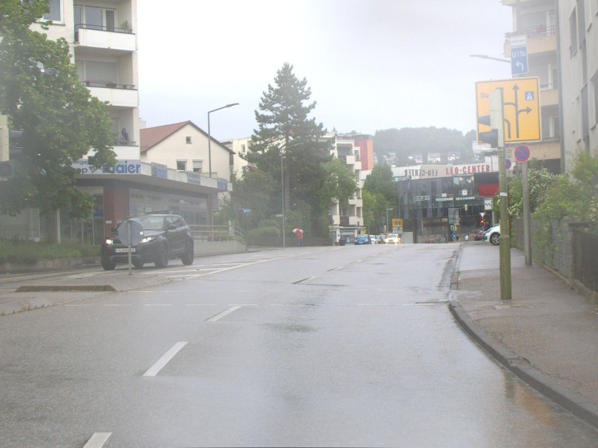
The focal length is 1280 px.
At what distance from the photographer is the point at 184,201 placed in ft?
223

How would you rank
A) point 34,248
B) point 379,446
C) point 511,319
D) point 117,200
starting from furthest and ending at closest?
point 117,200
point 34,248
point 511,319
point 379,446

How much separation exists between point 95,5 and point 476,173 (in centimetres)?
3749

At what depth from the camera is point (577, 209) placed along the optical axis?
918 inches

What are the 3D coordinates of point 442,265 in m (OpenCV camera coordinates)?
(3.36, 0.96, 30.01)

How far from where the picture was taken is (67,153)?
46.0 m

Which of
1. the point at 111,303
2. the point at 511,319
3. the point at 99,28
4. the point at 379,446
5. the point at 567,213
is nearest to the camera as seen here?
the point at 379,446

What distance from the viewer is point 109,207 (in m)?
59.3

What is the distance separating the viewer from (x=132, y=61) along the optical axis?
2543 inches

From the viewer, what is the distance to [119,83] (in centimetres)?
6420

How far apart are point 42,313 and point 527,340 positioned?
8655 millimetres

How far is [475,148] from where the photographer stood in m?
30.1

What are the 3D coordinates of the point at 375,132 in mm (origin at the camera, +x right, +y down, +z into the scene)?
(1800, -2141, 30247)

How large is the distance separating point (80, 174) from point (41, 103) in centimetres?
519

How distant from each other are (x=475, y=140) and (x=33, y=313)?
13.8m

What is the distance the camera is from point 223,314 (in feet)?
62.0

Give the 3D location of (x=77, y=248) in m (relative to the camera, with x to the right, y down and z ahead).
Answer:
(-8.20, 0.89, 47.20)

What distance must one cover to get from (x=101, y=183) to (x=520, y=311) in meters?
40.3

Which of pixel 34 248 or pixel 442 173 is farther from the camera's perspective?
pixel 34 248

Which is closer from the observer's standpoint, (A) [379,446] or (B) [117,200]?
(A) [379,446]

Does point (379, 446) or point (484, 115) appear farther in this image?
point (484, 115)

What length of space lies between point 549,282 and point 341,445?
16.1 meters

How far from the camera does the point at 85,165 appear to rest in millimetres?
47622
